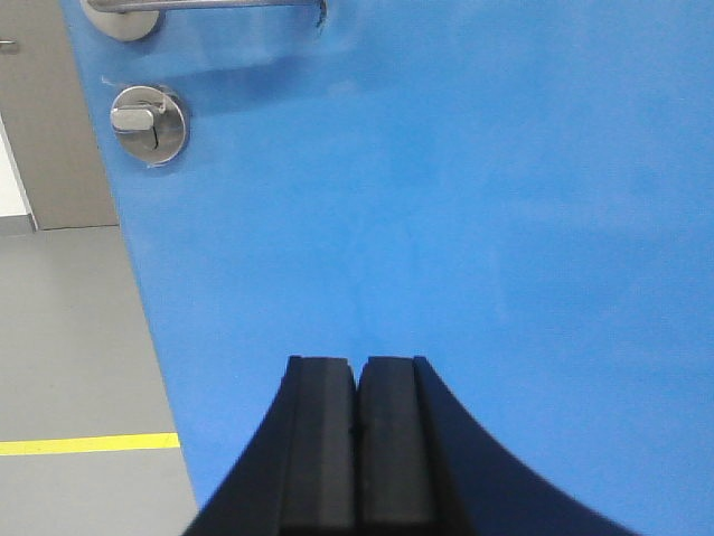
lens-to-surface at (x=555, y=439) distance	47.1 cm
measured distance the blue door seen at (x=447, y=203) to the surface at (x=458, y=76)	8.3 cm
the surface at (x=147, y=119) camera distance	34.1 cm
depth of the blue door seen at (x=447, y=203)	37.8 cm
the surface at (x=147, y=119) ↔ the surface at (x=359, y=46) distance	13.8 cm
